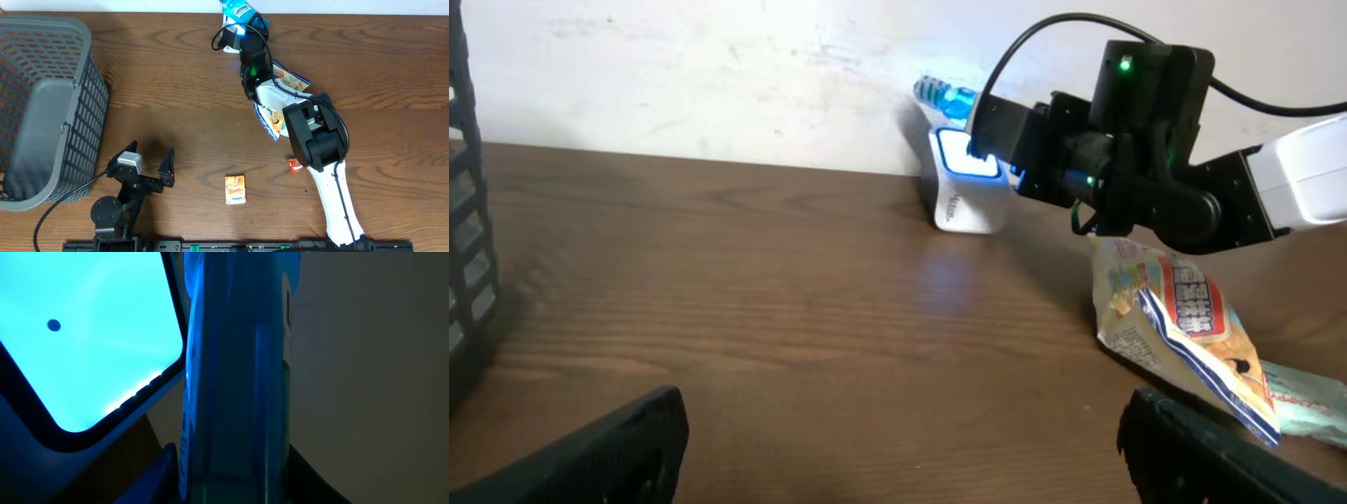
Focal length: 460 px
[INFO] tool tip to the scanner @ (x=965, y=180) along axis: 41cm.
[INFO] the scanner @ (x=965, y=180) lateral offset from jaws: 7cm to the right.
